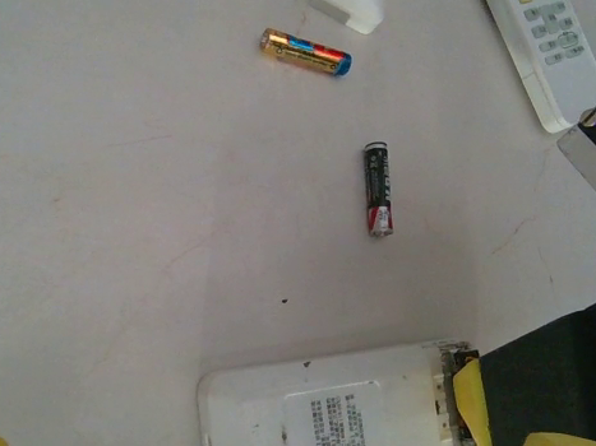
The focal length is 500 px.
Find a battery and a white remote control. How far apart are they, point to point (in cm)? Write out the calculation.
Battery: at (312, 55), depth ≈ 22.0 cm
White remote control: at (527, 0), depth ≈ 27.7 cm
Offset in the image plane ≈ 13.9 cm
Depth offset = 27.7 - 22.0 = 5.7 cm
Straight-line distance = sqrt(offset in the image plane^2 + depth offset^2) = sqrt(13.9^2 + 5.7^2) = 15.0 cm
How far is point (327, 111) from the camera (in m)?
0.227
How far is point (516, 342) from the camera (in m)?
0.162
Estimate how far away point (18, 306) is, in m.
0.163
